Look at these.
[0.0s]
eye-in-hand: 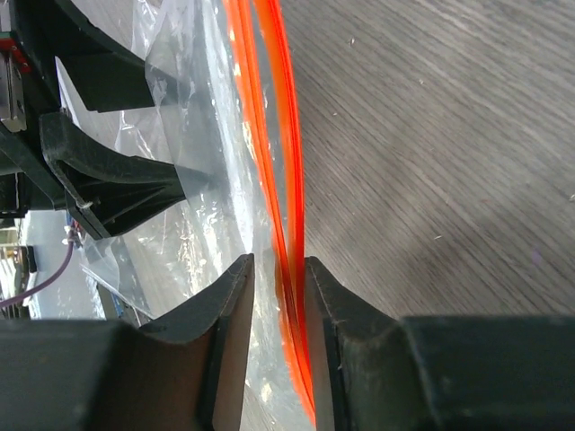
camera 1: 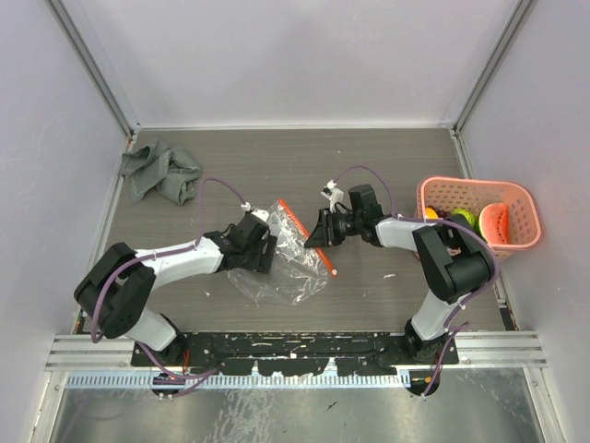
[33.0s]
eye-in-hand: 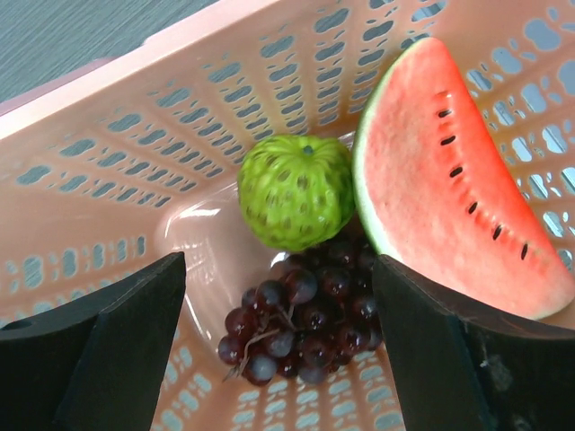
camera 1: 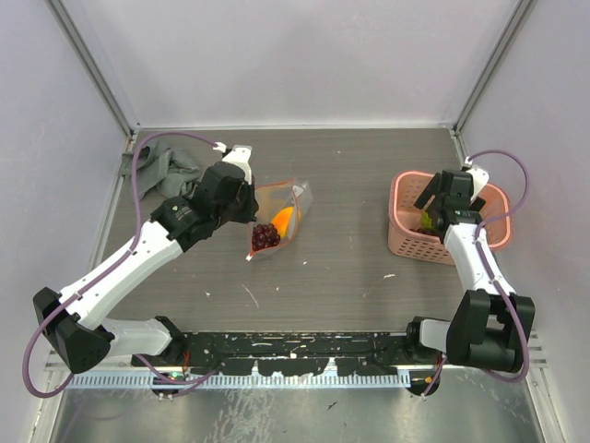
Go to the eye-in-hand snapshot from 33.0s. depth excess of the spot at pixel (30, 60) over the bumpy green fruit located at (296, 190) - 106 mm
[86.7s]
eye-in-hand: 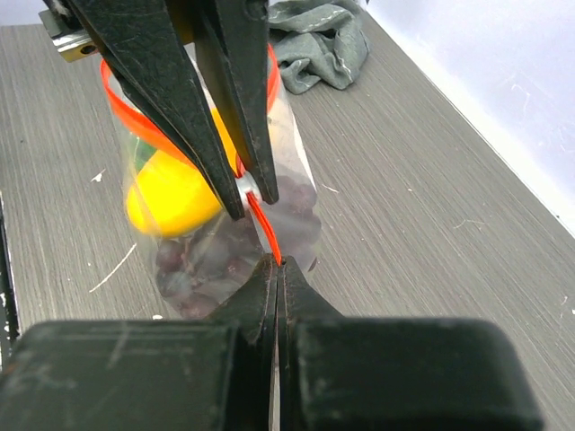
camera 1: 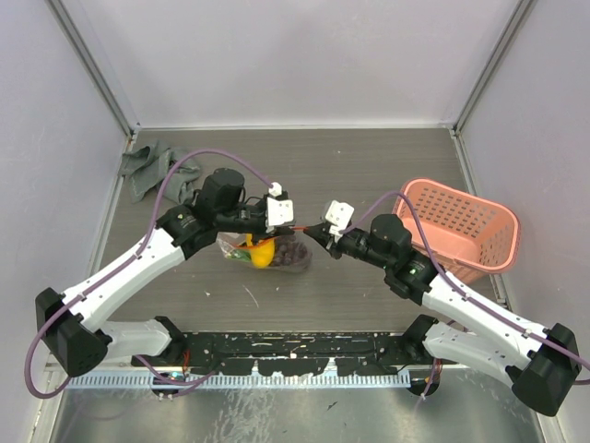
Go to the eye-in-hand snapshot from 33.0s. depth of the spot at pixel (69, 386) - 70 mm
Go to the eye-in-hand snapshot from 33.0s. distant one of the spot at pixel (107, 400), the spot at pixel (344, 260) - the spot at pixel (344, 260)
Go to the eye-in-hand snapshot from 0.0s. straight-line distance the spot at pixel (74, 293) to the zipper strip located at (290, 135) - 553 mm
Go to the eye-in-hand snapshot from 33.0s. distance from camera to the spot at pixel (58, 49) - 288 mm
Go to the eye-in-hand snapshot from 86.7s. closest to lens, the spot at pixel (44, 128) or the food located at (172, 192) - the food located at (172, 192)
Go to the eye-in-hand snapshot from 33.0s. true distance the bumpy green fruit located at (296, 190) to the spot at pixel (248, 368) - 113 mm
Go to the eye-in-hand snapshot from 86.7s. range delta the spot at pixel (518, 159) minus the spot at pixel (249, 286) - 485 mm
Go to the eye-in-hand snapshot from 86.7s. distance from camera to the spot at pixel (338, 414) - 29 mm
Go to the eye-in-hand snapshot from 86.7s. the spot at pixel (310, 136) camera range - 530 mm
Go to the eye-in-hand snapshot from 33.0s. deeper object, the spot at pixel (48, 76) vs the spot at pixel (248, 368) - the spot at pixel (48, 76)
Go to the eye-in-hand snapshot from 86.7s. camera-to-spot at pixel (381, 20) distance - 767 mm
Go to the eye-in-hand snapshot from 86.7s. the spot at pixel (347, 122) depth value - 562 mm
